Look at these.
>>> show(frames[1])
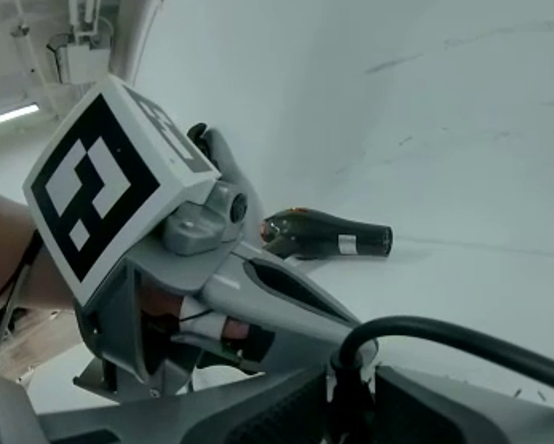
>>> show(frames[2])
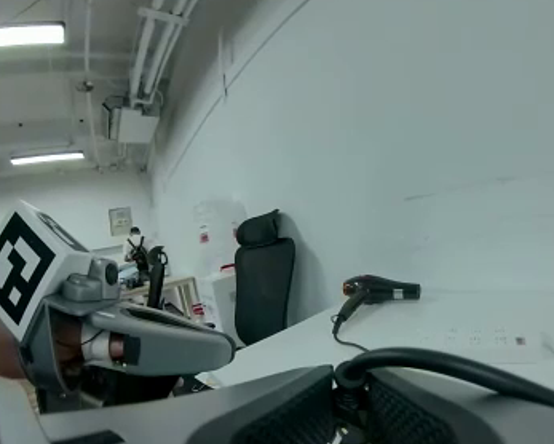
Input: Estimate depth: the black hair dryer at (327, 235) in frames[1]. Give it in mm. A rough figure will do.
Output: About 361mm
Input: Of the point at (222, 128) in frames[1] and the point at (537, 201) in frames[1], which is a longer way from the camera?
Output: The point at (222, 128) in frames[1]
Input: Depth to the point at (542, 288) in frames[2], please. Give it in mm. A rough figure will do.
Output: About 341mm
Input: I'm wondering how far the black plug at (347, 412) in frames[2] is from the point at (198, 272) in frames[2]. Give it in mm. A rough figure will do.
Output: About 2850mm
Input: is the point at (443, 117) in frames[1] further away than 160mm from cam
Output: Yes
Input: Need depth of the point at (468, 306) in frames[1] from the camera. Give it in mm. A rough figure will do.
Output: About 174mm
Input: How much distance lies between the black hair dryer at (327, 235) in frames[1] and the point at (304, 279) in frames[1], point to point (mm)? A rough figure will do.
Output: About 215mm
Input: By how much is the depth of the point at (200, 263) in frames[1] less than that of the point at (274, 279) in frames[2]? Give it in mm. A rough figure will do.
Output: 1025mm
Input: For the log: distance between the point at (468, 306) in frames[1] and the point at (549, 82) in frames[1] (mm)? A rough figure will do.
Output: About 299mm
